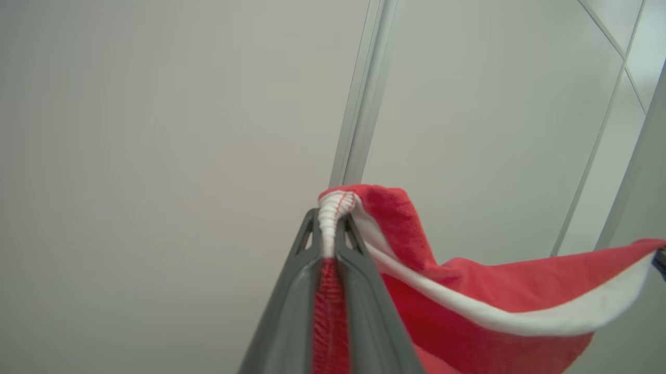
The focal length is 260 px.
Roughly how far is the spot at pixel x=265, y=124 from the pale wall seen at x=156, y=130 in the actual scene in millimeters? A rough figure will do.
Answer:
136 mm
Tell me the distance from the viewpoint to the pale wall seen at x=156, y=130. Measure in millimeters. A rough figure will do.
Answer:
306 mm
Give the depth of the spot at pixel x=485, y=41 relative to the camera. Measure in millimeters. A rough figure will do.
Answer:
504 mm
Looking at this photo, what's the depth of the spot at pixel x=237, y=117 in millimeters? A rough figure will do.
Answer:
349 mm
Compute the depth of the spot at pixel x=265, y=124 in camera coordinates. Measure in millimeters. A rough figure will do.
Answer:
372 mm
